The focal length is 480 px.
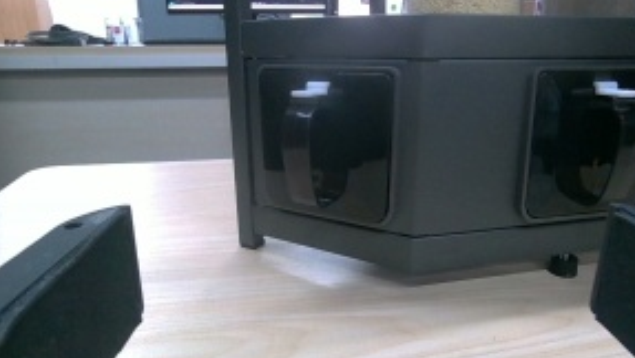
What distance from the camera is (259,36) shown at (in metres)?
0.274

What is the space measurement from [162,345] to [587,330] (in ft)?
0.667

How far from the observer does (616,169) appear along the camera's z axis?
248 mm

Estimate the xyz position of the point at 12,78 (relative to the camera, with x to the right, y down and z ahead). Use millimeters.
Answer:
(-917, -302, 1445)

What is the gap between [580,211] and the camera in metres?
0.277

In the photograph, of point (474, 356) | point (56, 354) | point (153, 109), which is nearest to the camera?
point (56, 354)

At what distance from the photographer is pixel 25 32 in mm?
3351

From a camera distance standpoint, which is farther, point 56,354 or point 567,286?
point 567,286

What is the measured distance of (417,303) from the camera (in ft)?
0.853

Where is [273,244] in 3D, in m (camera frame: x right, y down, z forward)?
(-0.032, 0.047, 0.345)

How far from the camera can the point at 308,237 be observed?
296 mm

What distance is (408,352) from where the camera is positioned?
214 millimetres

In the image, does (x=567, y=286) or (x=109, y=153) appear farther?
(x=109, y=153)

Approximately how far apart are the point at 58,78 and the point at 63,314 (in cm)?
163.0

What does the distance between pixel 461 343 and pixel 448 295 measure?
0.167 ft

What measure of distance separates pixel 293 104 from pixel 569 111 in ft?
0.482

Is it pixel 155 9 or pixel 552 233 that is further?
pixel 155 9

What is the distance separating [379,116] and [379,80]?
18 millimetres

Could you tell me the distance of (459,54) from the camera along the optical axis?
23.6 cm

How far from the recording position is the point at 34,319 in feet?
0.209

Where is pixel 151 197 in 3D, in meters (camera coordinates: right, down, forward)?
(-0.159, 0.018, 0.462)

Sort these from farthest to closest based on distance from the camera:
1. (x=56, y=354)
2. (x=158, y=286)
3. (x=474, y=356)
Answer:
(x=158, y=286)
(x=474, y=356)
(x=56, y=354)
